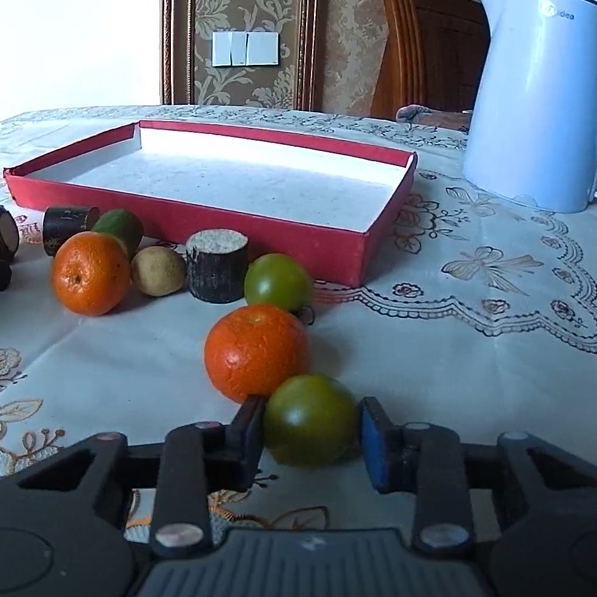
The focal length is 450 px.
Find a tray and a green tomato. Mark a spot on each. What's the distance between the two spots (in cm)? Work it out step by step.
Tray: pixel (320, 200), depth ≈ 35.6 cm
Green tomato: pixel (310, 414), depth ≈ 12.6 cm
Difference in the image plane ≈ 10.9 cm
Depth difference = 35.6 - 12.6 = 23.0 cm
Distance = √(difference in the image plane² + depth difference²) = √(10.9² + 23.0²) = 25.5 cm
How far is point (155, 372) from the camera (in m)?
0.188
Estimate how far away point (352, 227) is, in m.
0.320
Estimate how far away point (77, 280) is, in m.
0.204
